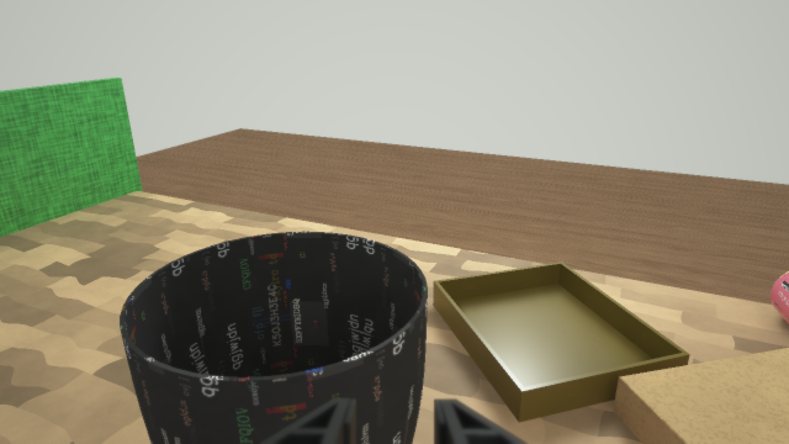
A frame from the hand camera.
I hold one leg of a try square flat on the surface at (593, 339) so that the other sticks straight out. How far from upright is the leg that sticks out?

0°.

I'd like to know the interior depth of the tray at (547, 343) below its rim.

2.9 cm.

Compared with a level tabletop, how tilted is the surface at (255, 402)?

90°.

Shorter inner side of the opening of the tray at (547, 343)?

16.9 cm.

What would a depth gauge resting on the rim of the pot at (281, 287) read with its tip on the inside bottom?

14.5 cm.

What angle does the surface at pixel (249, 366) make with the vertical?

12°.

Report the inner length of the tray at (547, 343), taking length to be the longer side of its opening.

20.2 cm.

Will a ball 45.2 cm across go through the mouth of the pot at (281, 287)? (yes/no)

No.

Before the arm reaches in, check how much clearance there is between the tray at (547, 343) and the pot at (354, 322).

9.0 cm.

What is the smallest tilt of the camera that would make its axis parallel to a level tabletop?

21°.

